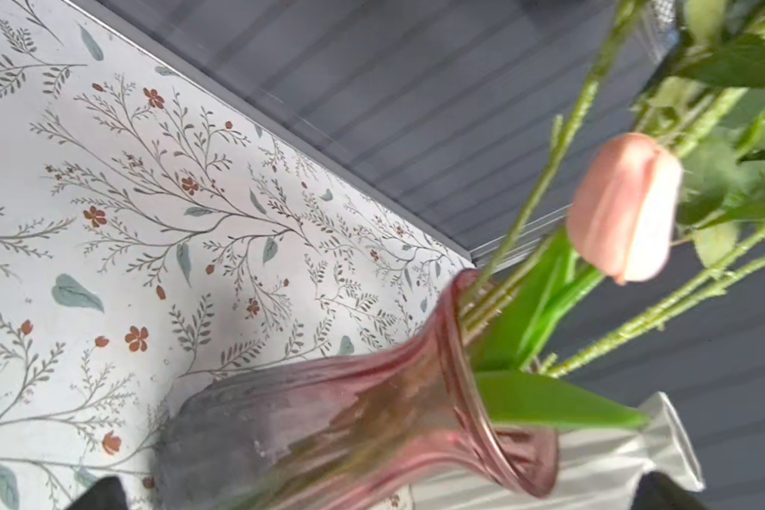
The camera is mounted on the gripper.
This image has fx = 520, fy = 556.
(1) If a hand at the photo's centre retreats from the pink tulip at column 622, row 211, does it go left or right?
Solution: Left.
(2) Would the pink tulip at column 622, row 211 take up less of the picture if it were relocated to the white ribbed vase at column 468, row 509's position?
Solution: Yes.
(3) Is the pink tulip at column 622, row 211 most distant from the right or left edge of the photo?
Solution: Left.
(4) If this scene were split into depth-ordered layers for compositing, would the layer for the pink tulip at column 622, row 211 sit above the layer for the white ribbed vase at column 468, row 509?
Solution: Yes.
